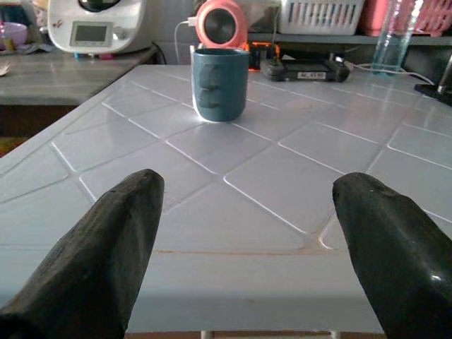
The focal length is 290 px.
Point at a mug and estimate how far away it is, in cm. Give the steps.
Location: (219, 70)
Edge pixels: (192, 85), (246, 85)
Apparent size = 246 − 192 = 54 px
True size ≈ 7.3 cm
Distance from the camera = focal length × true size / apparent size = 290 × 7.3 / 54 = 39.2 cm
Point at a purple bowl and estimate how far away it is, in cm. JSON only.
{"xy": [15, 31], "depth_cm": 92.8}
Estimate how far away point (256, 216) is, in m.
0.224
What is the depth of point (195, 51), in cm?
37.9
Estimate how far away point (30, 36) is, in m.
0.996
